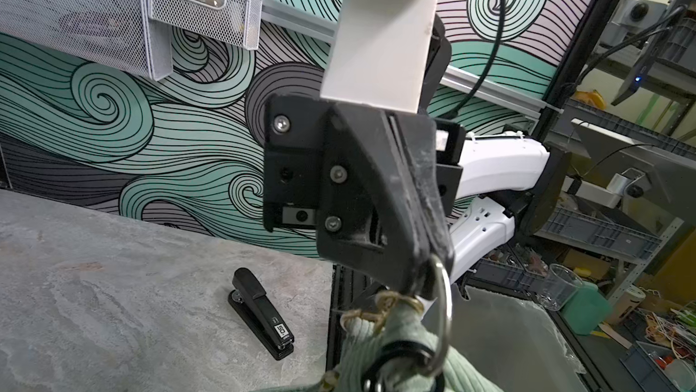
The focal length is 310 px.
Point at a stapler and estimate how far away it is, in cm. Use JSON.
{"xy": [261, 316], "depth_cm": 48.3}
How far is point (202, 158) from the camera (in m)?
0.637
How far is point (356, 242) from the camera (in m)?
0.135
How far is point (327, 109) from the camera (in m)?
0.135
